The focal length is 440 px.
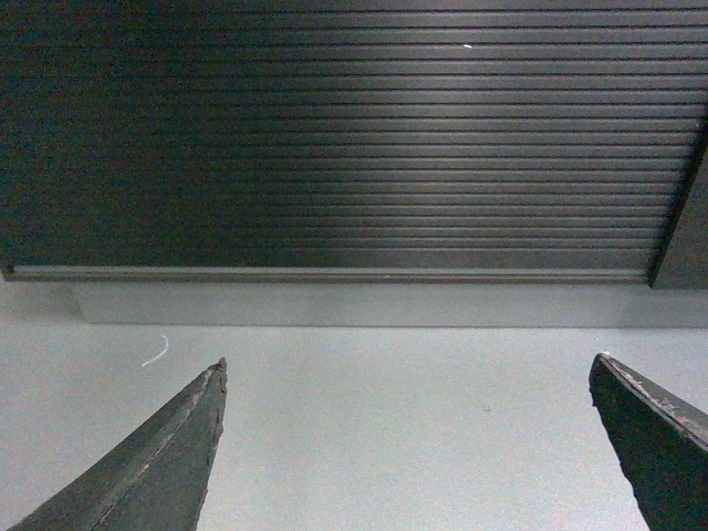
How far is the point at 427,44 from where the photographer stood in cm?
69.7

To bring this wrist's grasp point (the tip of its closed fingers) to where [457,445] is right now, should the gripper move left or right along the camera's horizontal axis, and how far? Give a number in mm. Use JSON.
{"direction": "right", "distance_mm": 154}

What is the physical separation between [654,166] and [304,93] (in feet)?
2.025

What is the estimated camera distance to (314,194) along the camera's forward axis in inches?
32.51

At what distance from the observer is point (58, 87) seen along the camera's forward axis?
0.747m

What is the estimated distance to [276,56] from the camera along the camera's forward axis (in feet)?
2.333

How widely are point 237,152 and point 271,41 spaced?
193 mm

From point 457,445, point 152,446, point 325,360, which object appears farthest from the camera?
point 325,360

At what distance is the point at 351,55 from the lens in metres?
0.708

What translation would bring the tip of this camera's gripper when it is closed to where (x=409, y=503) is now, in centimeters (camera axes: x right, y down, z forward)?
(6.3, 32.6, 57.0)

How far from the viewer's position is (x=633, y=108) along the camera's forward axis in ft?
2.396

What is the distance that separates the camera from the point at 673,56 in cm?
69.0

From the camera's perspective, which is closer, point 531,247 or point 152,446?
point 152,446

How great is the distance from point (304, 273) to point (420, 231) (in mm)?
254

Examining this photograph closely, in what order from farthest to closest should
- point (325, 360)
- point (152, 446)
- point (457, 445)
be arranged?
point (325, 360)
point (457, 445)
point (152, 446)

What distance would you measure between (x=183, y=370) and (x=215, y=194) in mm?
380

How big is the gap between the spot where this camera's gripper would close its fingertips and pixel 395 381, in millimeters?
824

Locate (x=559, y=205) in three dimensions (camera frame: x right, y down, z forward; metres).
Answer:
(0.362, -0.127, 0.815)

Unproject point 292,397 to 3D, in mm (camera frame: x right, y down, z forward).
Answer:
(-135, 239, 859)

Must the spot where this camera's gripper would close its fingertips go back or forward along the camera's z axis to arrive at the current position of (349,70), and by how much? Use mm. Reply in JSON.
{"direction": "forward", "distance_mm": 617}

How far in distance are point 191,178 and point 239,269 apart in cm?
20.7

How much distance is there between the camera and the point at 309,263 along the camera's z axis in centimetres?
89.6

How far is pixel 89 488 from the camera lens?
0.220 ft

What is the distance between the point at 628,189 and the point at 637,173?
1.23 inches

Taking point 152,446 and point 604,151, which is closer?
point 152,446

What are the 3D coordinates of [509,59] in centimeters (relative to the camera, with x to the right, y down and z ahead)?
(23.3, -34.2, 70.2)

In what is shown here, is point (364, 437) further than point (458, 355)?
No
